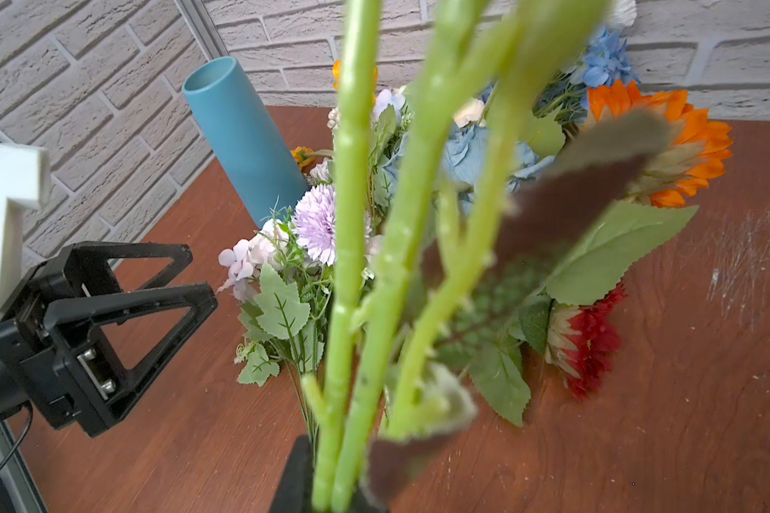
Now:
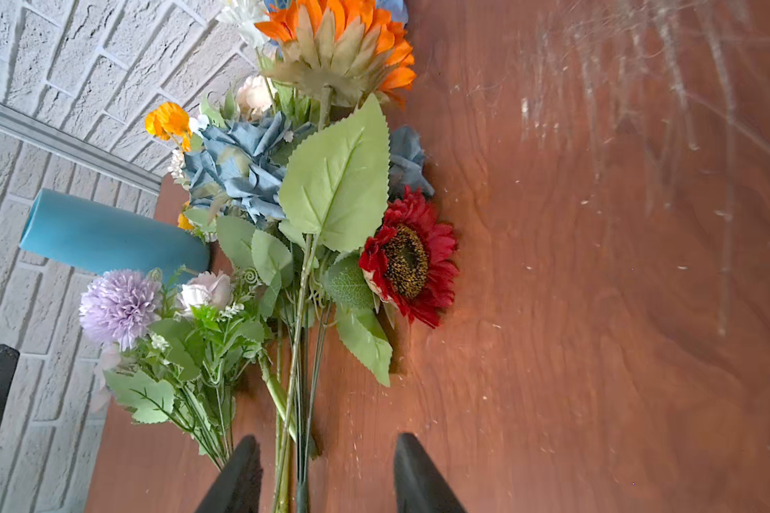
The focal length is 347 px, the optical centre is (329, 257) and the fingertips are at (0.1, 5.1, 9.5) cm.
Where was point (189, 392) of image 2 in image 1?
[315, 327]
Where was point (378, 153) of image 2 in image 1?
[643, 245]
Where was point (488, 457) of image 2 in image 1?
out of view
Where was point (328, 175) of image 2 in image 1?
[594, 237]
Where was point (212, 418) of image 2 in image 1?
[316, 362]
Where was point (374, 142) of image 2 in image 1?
[652, 236]
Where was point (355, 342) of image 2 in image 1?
[477, 370]
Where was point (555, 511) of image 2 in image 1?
out of view
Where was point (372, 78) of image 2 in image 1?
[659, 185]
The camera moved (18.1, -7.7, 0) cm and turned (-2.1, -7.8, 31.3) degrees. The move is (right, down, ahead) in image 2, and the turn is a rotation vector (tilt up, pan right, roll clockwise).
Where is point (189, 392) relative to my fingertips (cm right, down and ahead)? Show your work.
In image 1: (315, 327)
Lens distortion: small
Without the rotation = (315, 327) rotated by (2.1, 7.8, -31.3) degrees = (395, 300)
Parallax in x = 395 − 189 = 206 px
Pixels from centre = 395 − 329 = 66 px
Depth = (focal length × move right − pixels from centre × move ahead) / parallax = (347 × 18.1 − 66 × 0) / 206 = (6280.7 − 0) / 206 = 6280.7 / 206 = 30.5 cm
Right of the camera ≈ -12.3 cm
Down from the camera ≈ 11.0 cm
Offset = (right, down, depth) − fingertips = (-12.3, 11.0, 30.5) − (0.1, 5.1, 9.5) = (-12.4, 5.9, 21.0) cm
If I closed now, would that point be between the fingertips? no
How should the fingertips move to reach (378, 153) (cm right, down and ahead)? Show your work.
In image 1: (643, 245)
Lens distortion: small
Without the rotation = (643, 245) rotated by (2.1, 7.8, -31.3) degrees = (677, 30)
Parallax in x = 677 − 378 = 299 px
Pixels from centre = 677 − 329 = 348 px
Depth = (focal length × move right − pixels from centre × move ahead) / parallax = (347 × 18.1 − 348 × 0) / 299 = (6280.7 − 0) / 299 = 6280.7 / 299 = 21.0 cm
Right of the camera ≈ 2.9 cm
Down from the camera ≈ -5.9 cm
Offset = (right, down, depth) − fingertips = (2.9, -5.9, 21.0) − (0.1, 5.1, 9.5) = (2.8, -11.0, 11.5) cm
If I closed now, would that point be between the fingertips? no
